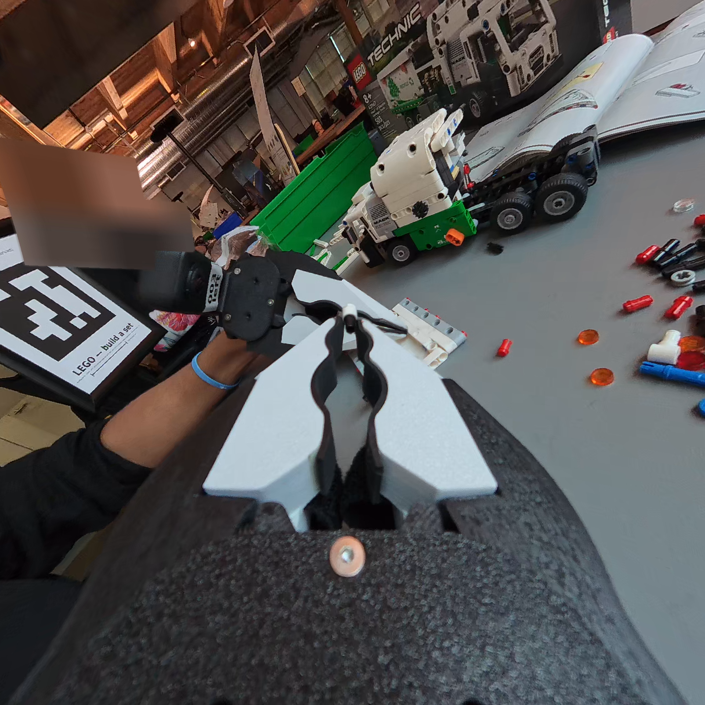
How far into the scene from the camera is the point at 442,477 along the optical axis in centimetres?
6.6

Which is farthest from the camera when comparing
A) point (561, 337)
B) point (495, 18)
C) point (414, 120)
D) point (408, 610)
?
point (414, 120)

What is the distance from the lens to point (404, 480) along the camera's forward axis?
0.067 m

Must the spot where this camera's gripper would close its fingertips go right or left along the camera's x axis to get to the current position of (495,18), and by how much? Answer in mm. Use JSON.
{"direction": "right", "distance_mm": 168}

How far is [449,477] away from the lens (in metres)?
0.066

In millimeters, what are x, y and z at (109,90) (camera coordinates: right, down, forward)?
(-3519, -3795, 4279)

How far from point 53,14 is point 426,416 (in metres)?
4.765

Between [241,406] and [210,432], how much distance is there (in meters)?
0.011

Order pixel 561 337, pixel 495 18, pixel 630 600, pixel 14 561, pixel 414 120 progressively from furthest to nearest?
pixel 414 120 → pixel 495 18 → pixel 14 561 → pixel 561 337 → pixel 630 600

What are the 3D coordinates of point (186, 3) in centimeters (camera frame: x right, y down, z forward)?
(-176.1, -370.4, 313.6)

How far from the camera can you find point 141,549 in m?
0.054

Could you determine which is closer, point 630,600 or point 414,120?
point 630,600

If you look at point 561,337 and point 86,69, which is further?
point 86,69

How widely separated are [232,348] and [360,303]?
0.595 ft

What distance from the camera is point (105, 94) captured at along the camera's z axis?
4380 millimetres

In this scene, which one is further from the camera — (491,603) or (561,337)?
(561,337)

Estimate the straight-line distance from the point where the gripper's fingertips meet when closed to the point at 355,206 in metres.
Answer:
0.207

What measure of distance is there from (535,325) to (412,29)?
0.489 m

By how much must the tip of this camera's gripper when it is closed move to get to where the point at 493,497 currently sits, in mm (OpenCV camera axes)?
(31, 46, -90)

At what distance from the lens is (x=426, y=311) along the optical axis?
0.237m

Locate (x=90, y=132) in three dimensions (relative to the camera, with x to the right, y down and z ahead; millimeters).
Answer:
(-4193, -3534, 4741)

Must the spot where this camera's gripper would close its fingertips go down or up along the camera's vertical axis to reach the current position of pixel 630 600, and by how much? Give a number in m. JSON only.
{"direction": "down", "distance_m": 0.092}

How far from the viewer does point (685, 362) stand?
119 millimetres

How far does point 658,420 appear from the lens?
0.115 m

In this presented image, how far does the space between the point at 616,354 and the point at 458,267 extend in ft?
0.477

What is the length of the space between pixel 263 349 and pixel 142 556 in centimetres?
20.6

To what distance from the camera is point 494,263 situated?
0.233m
